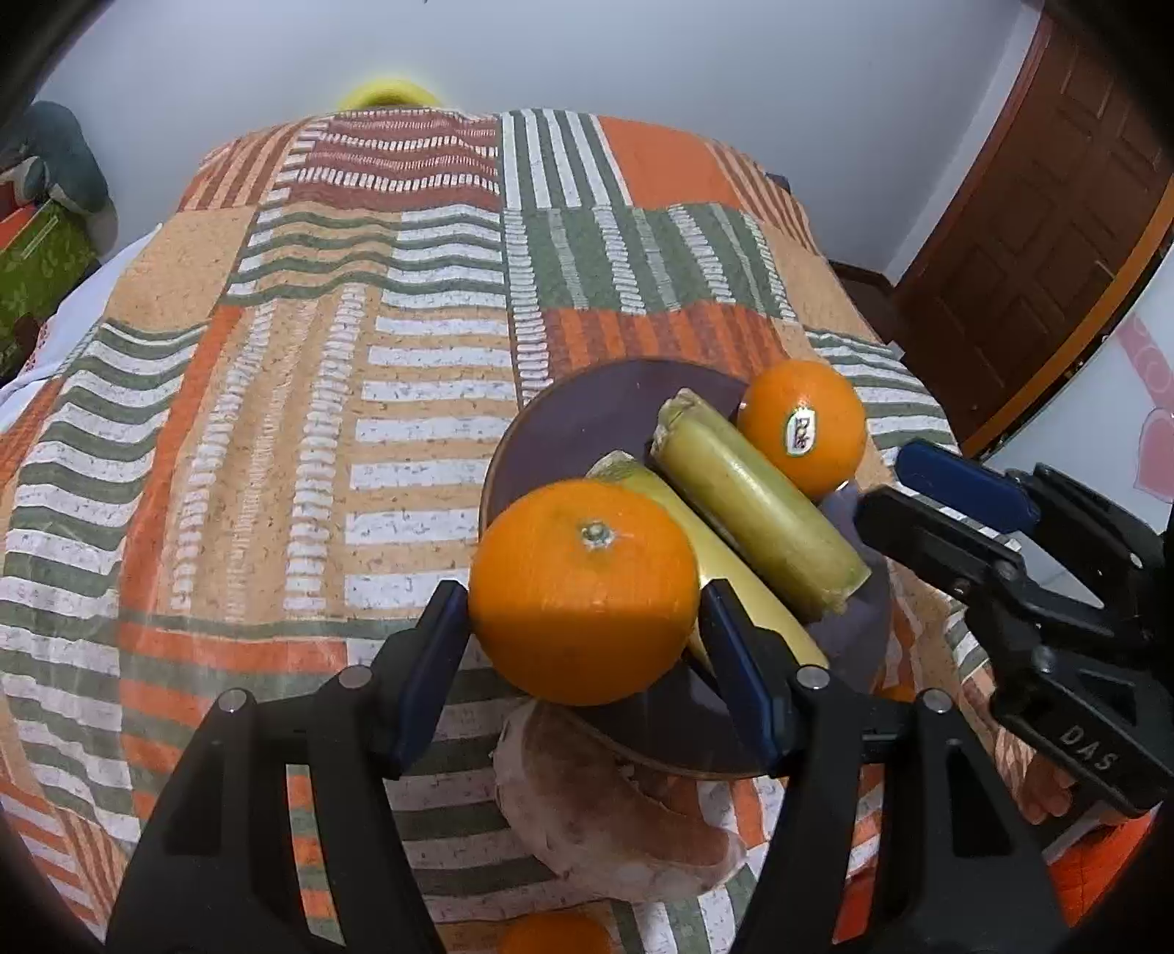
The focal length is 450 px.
### Would you say the orange located at [585, 588] is wider than 0.1 m? Answer yes or no.
No

### How far back from the lens is the striped patchwork bedspread located at [242, 488]? Use metres. A rough figure will do. Leave out the unit.
0.15

### What is the Euclidean distance between the orange located at [585, 588] and the striped patchwork bedspread located at [242, 488]? Use metres. A rough figure will do. Leave out the unit.
0.15

